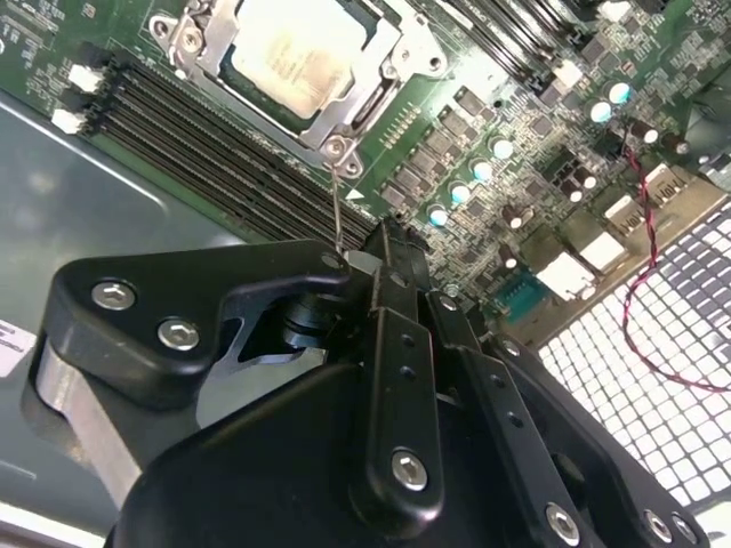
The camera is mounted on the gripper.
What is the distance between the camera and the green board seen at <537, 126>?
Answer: 195mm
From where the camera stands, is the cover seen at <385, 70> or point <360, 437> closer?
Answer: Point <360, 437>
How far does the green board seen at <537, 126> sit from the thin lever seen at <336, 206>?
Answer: 95mm
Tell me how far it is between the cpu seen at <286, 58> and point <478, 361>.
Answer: 140mm
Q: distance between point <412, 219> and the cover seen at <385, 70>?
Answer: 69mm
